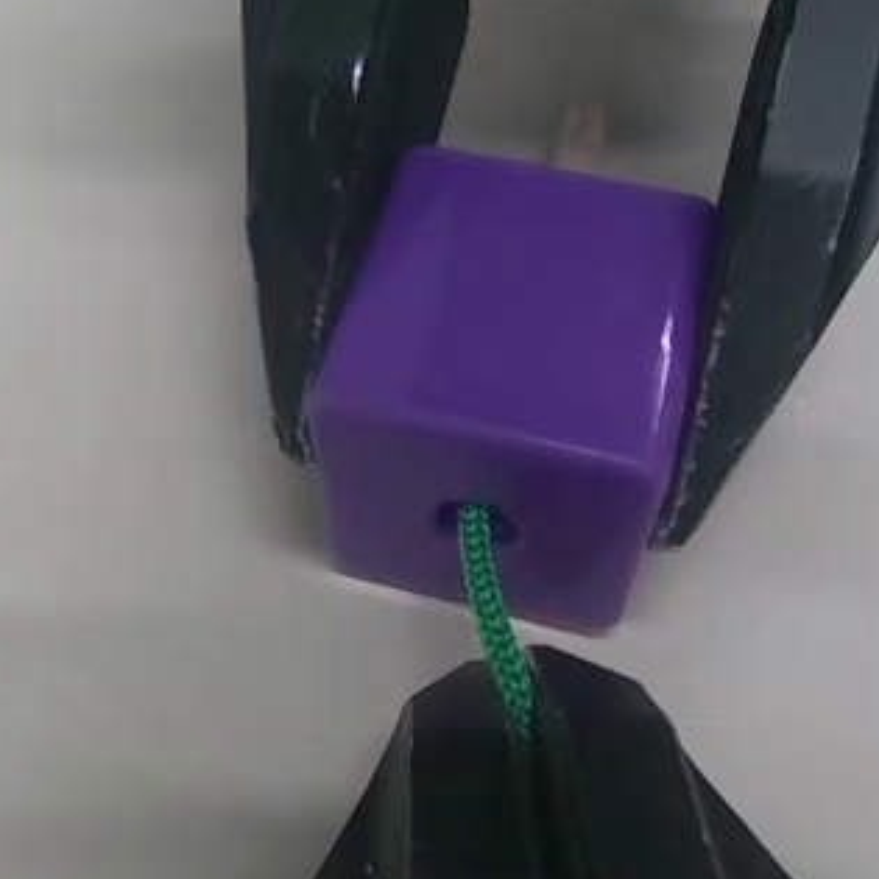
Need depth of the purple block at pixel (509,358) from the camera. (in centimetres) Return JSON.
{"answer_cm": 8.8}
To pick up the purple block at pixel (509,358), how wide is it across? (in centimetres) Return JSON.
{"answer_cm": 2.8}
